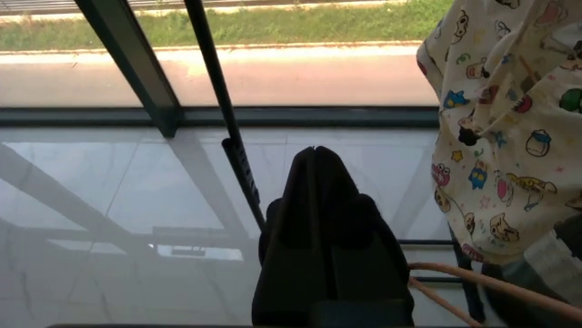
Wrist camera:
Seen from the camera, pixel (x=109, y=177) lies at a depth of 43 in.
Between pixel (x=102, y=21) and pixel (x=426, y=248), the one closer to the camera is pixel (x=102, y=21).
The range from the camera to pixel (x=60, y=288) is 36 in.
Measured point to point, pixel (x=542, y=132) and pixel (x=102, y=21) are 39 in apart.
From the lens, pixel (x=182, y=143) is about 46 in away.
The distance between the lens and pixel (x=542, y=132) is 13 in.
